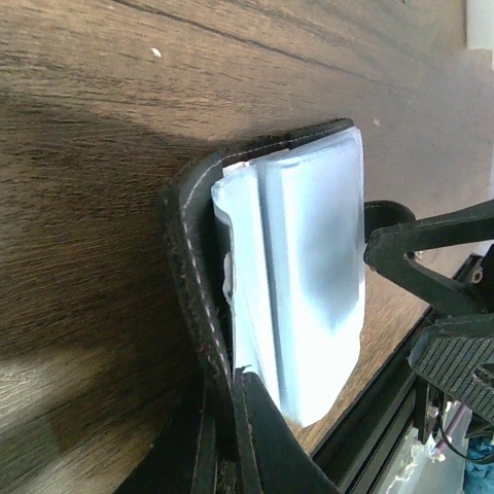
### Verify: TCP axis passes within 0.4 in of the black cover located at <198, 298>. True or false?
False.

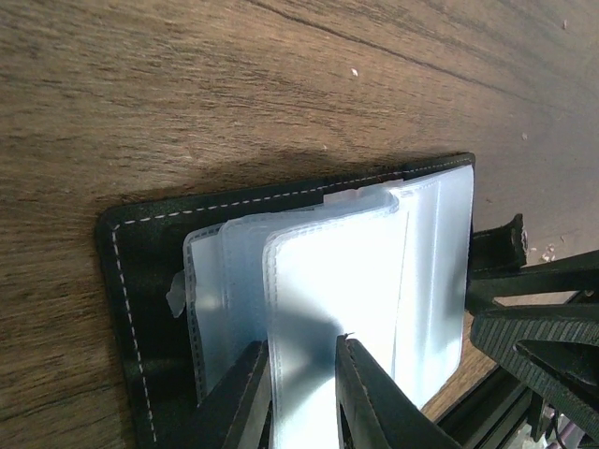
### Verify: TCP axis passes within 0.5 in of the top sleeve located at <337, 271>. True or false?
False.

